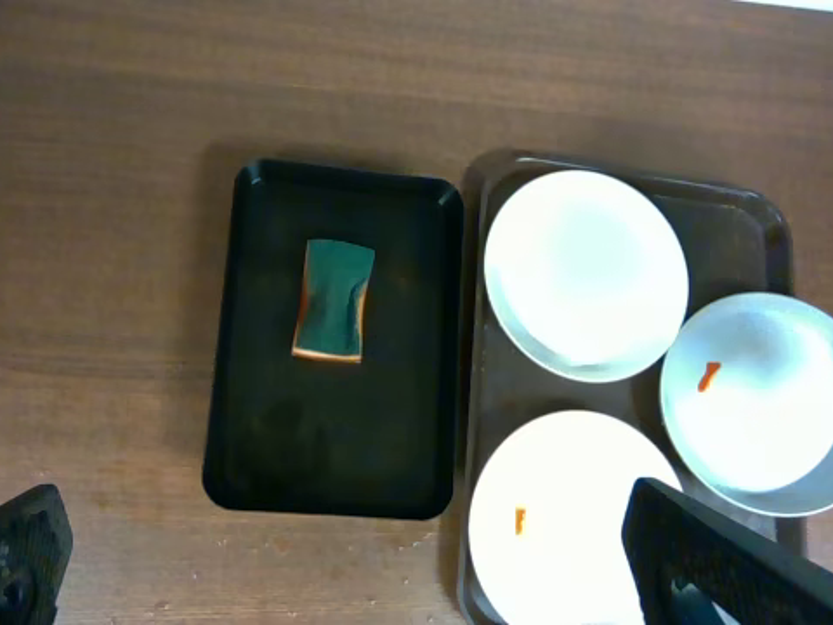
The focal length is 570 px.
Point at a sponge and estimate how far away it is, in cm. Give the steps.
Location: (339, 261)
Opposite edges: (325, 360), (340, 241)
Span in pixels = sqrt((340 - 325)**2 + (360 - 241)**2) = 120 px
Real span ~ 9.8 cm
Distance = focal length * real span / span in pixels = 570 * 9.8 / 120 = 46.5 cm
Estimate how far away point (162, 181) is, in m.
0.482
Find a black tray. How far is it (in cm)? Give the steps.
Location: (332, 443)
Opposite edges: (325, 513), (349, 170)
Span in pixels = sqrt((349 - 325)**2 + (513 - 170)**2) = 344 px
Real span ~ 28.1 cm
Distance = focal length * real span / span in pixels = 570 * 28.1 / 344 = 46.6 cm
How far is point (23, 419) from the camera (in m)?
0.433
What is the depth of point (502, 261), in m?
0.497
